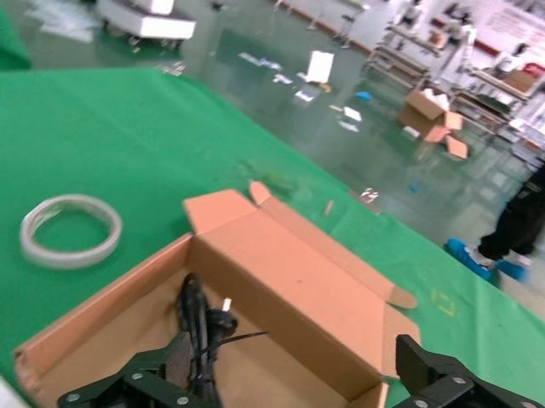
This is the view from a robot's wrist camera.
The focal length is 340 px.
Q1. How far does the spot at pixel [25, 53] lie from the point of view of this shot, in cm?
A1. 118.0cm or so.

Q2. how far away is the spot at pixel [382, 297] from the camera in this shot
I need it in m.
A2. Its depth is about 0.473m.

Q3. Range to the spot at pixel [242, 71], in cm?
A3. It's 336.1cm away.

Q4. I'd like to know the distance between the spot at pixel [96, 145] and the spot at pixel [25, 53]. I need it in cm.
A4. I'd say 105.1cm.

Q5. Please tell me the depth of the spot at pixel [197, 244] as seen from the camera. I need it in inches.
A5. Around 14.1in.

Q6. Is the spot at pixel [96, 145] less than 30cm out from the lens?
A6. No

